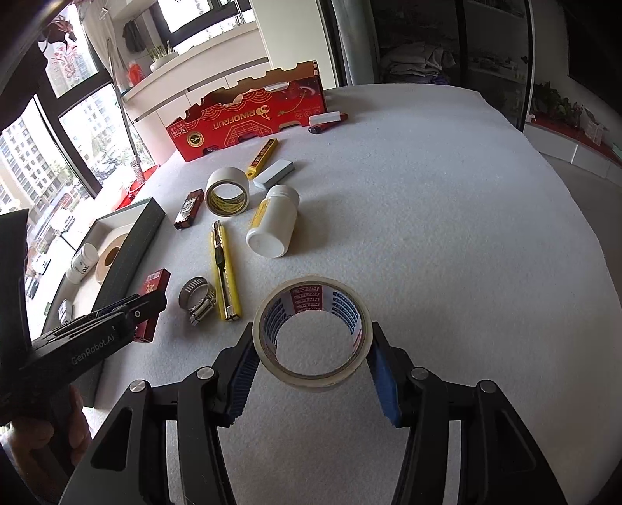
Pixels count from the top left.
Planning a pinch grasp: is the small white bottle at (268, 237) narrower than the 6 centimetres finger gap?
Yes

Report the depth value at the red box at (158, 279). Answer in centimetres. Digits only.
18.0

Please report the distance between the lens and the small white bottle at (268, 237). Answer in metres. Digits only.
0.178

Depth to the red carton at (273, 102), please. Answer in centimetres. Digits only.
31.4

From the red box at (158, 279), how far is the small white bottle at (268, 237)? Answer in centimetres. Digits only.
10.9

